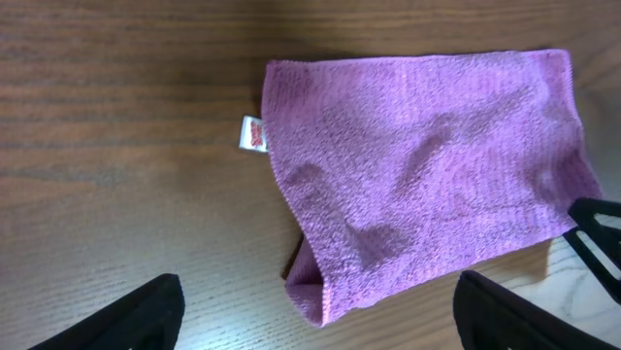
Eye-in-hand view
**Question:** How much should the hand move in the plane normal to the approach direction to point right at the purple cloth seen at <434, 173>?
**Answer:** right by 9.0cm and down by 2.9cm

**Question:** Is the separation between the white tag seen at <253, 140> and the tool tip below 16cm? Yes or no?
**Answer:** yes

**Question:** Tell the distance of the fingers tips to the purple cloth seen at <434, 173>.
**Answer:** about 16.8cm

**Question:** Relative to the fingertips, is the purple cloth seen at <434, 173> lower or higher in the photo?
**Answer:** higher

